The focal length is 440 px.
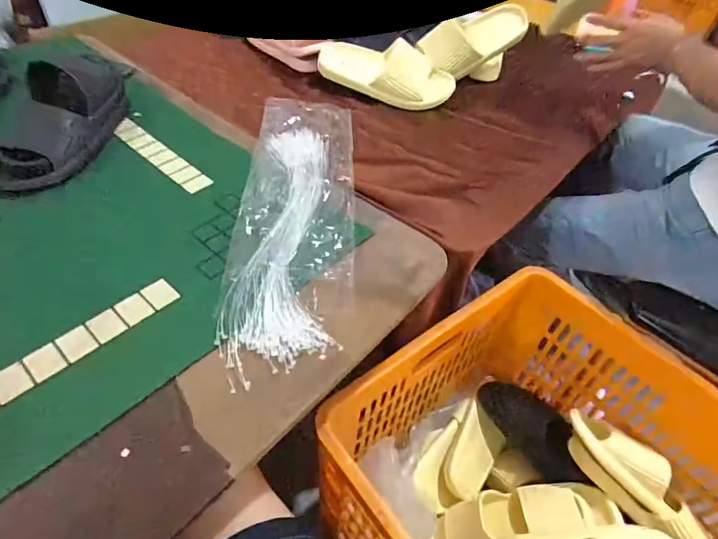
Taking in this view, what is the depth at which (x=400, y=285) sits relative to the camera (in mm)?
534

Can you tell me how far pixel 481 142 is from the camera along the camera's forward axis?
2.511 ft

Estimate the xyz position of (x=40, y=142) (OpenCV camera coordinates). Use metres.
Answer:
(-0.472, -0.189, 0.658)

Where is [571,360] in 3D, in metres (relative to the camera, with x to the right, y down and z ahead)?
(0.378, 0.162, 0.791)

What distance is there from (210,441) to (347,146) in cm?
50.7

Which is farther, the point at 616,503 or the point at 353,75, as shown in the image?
the point at 353,75

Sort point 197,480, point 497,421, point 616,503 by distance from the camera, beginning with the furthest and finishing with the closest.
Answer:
point 497,421, point 616,503, point 197,480

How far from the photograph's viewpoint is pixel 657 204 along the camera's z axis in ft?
2.238

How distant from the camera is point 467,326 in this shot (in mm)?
712

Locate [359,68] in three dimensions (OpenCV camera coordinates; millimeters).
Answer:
(0, -405, 893)

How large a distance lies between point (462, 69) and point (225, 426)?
33.28 inches

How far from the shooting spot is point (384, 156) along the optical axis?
0.775 m

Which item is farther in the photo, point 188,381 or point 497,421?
point 497,421

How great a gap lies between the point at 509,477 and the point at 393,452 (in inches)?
9.14

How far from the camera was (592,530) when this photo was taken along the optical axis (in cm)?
64.2

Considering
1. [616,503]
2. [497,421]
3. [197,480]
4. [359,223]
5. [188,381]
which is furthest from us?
[497,421]

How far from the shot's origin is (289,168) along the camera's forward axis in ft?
2.202

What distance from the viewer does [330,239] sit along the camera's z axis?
0.567 metres

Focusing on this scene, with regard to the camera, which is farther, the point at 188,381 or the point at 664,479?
the point at 664,479

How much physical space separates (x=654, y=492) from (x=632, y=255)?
1.163ft

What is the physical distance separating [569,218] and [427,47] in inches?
18.14

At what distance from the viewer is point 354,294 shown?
0.511 m

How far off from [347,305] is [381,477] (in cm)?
41.7
